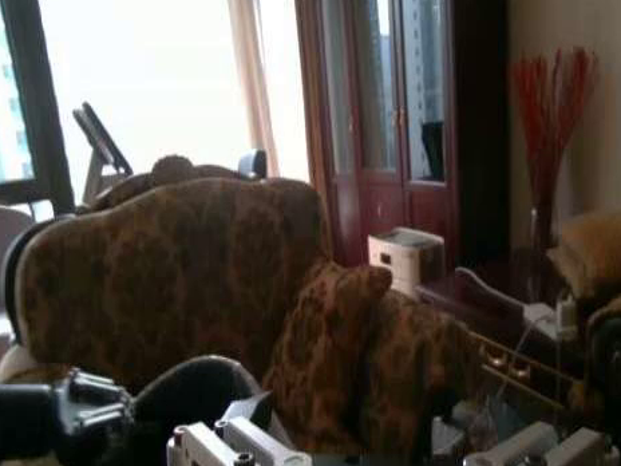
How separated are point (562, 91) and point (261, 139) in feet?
7.16

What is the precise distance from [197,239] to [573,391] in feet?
4.16

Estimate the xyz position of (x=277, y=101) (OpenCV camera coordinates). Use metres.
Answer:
(-0.245, -0.788, 3.559)

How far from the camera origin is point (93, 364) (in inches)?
53.44

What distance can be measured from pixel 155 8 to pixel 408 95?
1859 mm

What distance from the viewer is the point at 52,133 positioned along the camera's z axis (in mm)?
2938

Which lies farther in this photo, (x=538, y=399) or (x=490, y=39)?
(x=490, y=39)

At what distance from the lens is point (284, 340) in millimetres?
1475

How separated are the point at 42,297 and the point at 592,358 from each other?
1.61 metres

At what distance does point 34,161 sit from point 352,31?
215.5 centimetres

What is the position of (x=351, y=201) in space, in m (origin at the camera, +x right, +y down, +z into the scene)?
(0.328, -0.183, 3.371)

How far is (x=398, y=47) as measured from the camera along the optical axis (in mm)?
2581

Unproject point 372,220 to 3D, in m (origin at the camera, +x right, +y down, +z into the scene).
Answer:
(0.459, -0.070, 3.123)

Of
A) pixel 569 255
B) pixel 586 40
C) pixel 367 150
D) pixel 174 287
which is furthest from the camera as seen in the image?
pixel 367 150

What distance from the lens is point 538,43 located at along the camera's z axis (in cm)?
222.0

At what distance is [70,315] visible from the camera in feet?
4.42

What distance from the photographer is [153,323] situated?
1428 mm

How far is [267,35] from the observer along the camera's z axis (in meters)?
3.48

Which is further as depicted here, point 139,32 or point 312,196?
point 139,32

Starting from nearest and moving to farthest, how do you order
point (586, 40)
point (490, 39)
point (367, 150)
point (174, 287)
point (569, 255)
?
point (174, 287), point (569, 255), point (586, 40), point (490, 39), point (367, 150)

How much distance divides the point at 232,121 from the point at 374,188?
1192 millimetres

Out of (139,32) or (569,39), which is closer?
(569,39)

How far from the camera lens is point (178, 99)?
3299 mm
